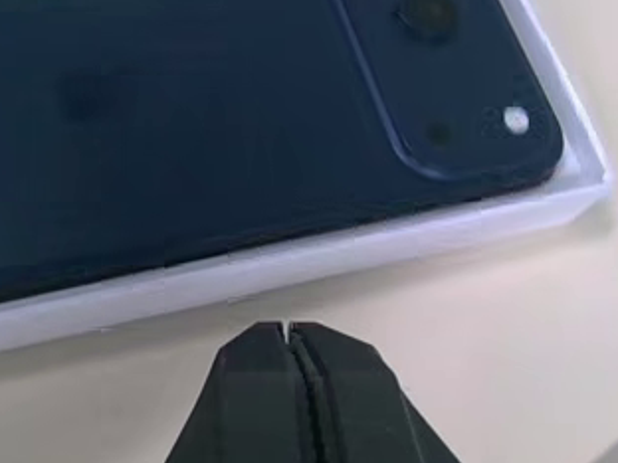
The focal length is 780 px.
Measured from the camera, the spot at (535, 86) is 191 millimeters away.
The range from the camera to the spot at (523, 78) is 190 millimeters.
Relative to the camera, the spot at (365, 277) sits at a depth of 171 millimeters.
Looking at the spot at (581, 422) and the spot at (66, 295), the one further back is the spot at (581, 422).
From the viewpoint of this photo, the spot at (599, 252) is 193 millimeters away.
Measured from the camera, the spot at (589, 188) is 190 millimeters away.
